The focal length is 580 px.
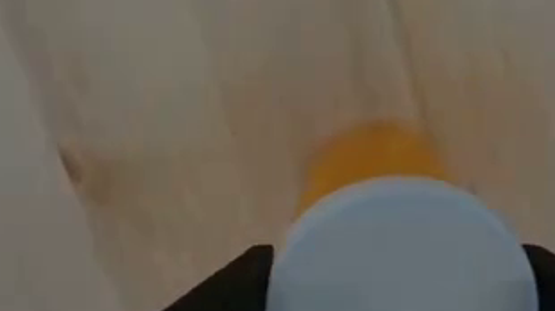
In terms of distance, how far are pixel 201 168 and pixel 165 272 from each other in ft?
0.11

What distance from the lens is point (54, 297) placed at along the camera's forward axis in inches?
6.94

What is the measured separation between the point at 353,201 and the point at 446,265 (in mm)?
17

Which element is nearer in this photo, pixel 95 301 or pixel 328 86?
pixel 328 86

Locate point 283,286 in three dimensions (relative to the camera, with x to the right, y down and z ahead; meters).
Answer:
(0.001, 0.019, 0.086)

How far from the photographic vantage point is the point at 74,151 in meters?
0.16

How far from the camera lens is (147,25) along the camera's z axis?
0.504ft

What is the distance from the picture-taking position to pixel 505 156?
0.16m

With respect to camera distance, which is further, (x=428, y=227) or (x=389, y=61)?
(x=389, y=61)

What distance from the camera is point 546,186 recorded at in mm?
160

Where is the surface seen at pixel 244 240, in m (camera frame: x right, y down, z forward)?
(-0.009, 0.025, 0.170)

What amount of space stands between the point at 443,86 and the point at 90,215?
10.4 cm

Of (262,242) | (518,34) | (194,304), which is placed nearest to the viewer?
(194,304)

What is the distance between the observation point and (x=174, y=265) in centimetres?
17.3

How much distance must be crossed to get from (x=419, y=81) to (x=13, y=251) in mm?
124

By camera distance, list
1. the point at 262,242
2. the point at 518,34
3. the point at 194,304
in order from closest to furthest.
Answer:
1. the point at 194,304
2. the point at 518,34
3. the point at 262,242

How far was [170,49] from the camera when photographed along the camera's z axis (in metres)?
0.15

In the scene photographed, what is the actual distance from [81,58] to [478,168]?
11.1cm

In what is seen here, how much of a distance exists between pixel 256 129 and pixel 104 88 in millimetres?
41

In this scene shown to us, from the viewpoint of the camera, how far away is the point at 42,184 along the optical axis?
167 millimetres

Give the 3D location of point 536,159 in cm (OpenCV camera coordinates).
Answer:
(7.4, 0.1, 15.8)

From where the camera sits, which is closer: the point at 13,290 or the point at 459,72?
the point at 459,72

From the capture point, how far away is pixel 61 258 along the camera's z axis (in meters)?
0.17
